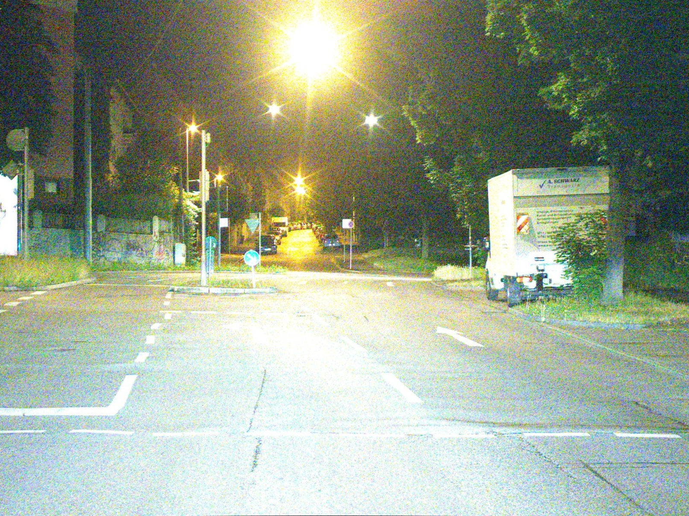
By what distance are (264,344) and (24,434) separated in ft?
31.7

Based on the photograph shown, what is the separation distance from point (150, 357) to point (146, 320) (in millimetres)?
7629

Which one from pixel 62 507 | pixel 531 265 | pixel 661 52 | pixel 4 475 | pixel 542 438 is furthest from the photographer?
pixel 531 265

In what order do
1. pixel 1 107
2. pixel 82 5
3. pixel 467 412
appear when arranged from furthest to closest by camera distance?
1. pixel 82 5
2. pixel 1 107
3. pixel 467 412

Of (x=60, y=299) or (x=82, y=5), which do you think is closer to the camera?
(x=60, y=299)

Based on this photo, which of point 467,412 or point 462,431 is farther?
point 467,412

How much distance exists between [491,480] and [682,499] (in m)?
1.28

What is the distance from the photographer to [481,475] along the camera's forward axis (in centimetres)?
967

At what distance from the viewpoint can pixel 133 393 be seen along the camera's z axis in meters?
14.3

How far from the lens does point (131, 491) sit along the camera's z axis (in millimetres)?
8915

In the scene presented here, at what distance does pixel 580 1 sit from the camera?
2558 cm

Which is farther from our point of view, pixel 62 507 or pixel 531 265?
pixel 531 265

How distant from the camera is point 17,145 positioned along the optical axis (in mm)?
49543

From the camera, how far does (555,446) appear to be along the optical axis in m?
11.1

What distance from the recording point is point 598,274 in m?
29.3

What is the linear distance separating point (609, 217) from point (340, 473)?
20832 mm

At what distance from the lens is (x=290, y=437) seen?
1143 centimetres

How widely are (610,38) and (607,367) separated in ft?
33.3

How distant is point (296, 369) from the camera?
1709cm

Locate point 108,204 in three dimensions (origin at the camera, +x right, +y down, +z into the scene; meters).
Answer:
(-11.29, -2.53, 70.39)

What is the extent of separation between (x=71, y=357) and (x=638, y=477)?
10.1 m

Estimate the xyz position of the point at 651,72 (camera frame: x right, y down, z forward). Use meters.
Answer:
(5.43, -3.27, 26.16)

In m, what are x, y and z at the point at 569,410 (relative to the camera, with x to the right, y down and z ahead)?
(2.07, 1.39, 13.63)
